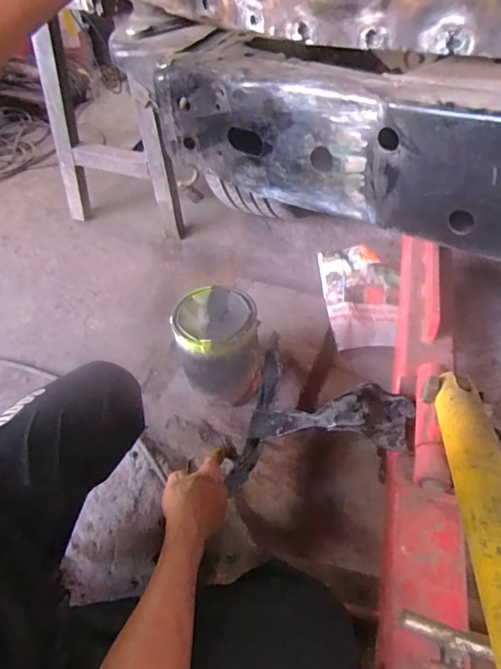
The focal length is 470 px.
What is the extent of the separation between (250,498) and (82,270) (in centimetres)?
80.7

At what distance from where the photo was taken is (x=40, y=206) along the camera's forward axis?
5.031 ft

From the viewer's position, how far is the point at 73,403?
2.316 feet

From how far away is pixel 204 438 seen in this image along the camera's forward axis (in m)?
0.975

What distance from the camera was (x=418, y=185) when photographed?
370 millimetres

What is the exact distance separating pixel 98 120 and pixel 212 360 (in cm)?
152.7

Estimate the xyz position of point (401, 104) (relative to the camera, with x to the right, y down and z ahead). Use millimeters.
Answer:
(110, -168, 341)

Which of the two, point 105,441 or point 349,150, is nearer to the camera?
point 349,150

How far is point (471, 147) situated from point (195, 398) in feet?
2.568

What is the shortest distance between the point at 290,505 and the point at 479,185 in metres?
0.691

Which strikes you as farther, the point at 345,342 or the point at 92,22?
the point at 92,22

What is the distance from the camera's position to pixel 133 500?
899 mm

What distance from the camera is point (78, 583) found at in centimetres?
81.9

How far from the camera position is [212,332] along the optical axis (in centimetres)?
85.4

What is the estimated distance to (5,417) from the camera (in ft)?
2.203

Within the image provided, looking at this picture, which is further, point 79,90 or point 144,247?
point 79,90

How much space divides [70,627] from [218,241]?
107.3 cm

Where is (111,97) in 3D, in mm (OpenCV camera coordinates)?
(-607, -1033, 2038)

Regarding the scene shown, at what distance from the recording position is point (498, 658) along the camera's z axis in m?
0.297

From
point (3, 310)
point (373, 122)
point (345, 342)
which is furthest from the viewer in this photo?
point (3, 310)

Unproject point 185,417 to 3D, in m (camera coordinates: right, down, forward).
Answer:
(-0.137, 0.177, 0.990)

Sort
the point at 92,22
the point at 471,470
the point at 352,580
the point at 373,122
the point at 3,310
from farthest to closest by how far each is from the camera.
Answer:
1. the point at 92,22
2. the point at 3,310
3. the point at 352,580
4. the point at 471,470
5. the point at 373,122

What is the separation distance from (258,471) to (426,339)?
16.03 inches
